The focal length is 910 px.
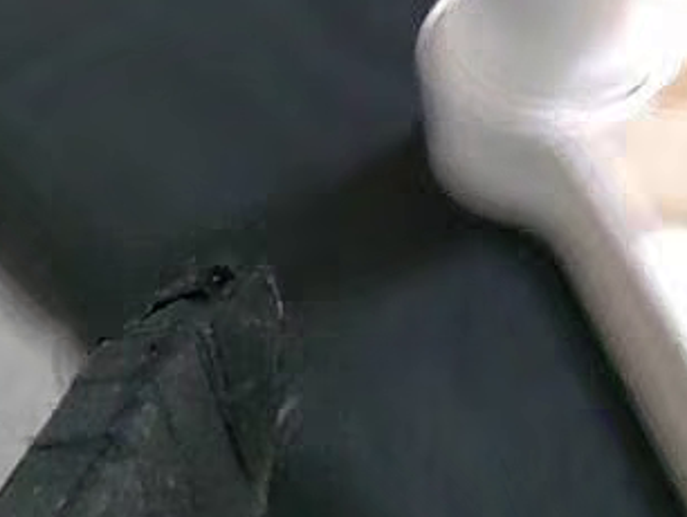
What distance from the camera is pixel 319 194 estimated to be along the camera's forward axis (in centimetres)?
27.5

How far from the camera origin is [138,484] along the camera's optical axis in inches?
2.89

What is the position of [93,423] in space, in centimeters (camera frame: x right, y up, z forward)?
(-1.9, -1.3, 7.6)

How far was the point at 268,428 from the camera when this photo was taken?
0.322 ft

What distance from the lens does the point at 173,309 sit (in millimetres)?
91

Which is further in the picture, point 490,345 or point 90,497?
point 490,345

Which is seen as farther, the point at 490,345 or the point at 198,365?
the point at 490,345

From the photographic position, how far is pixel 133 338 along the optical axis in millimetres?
88

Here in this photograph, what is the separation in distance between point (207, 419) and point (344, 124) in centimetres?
20.9

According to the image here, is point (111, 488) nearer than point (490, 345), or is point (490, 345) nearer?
point (111, 488)

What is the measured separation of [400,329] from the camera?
24.9cm

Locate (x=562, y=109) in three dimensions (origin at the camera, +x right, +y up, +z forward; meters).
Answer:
(0.053, 0.036, 0.213)

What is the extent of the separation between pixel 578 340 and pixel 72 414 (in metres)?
0.185

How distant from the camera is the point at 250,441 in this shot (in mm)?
94

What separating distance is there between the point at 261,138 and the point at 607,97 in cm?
11.8

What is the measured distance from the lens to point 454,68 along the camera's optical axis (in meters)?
0.225

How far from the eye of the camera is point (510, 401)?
0.773 ft

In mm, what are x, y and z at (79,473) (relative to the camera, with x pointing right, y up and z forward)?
(-19, -15, 71)

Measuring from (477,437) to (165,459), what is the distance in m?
0.163
